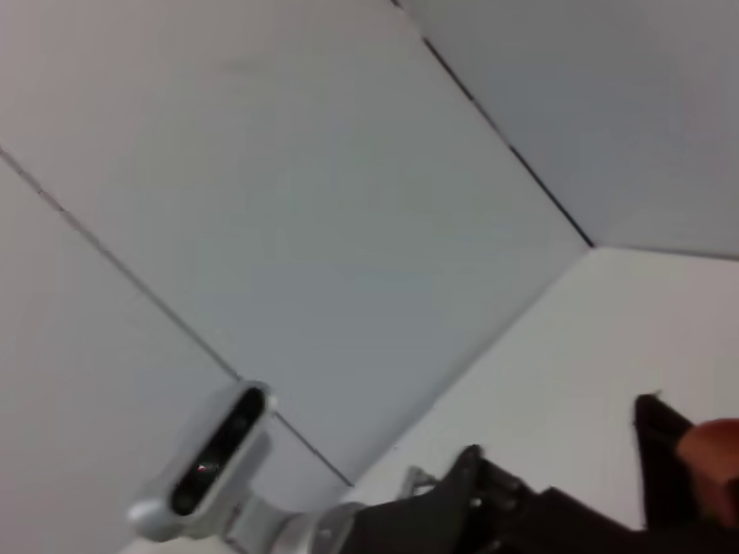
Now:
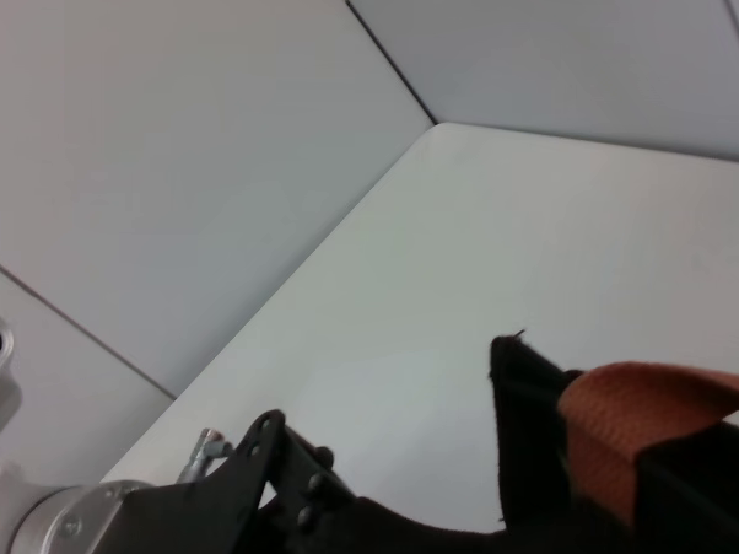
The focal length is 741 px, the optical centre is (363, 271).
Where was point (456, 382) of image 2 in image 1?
[621, 476]
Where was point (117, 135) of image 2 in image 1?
[330, 260]
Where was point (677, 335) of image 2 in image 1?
out of view
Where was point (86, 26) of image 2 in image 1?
[314, 176]
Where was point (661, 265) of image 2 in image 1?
out of view
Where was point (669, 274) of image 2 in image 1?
out of view
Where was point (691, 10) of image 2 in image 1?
out of view
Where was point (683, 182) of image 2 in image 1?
out of view
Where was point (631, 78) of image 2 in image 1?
out of view
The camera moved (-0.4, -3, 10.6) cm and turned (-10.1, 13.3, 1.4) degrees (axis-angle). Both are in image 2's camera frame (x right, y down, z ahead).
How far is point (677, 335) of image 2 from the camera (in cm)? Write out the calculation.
In image 1: out of view, so can't triangulate
Depth ~ 43.1 cm
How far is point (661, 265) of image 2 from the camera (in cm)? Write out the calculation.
In image 1: out of view, so can't triangulate
Depth ~ 47.3 cm
